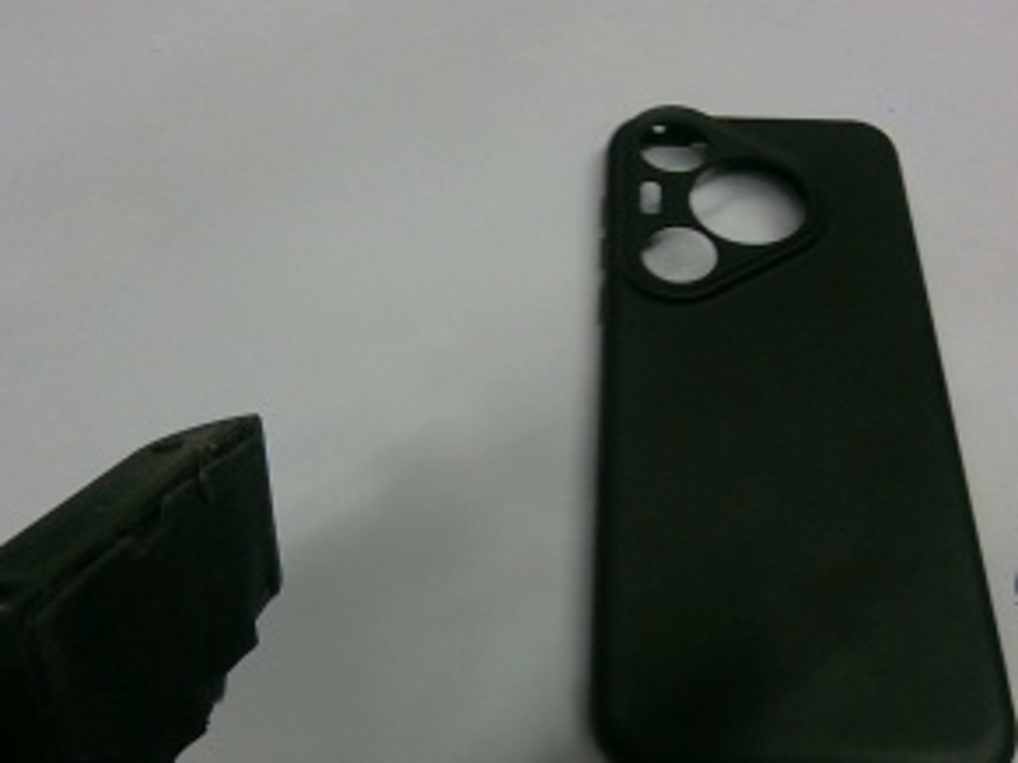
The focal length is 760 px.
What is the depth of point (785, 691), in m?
0.139
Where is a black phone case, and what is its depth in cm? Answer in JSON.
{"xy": [802, 666], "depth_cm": 14.1}
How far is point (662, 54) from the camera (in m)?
0.232
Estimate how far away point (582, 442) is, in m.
0.172
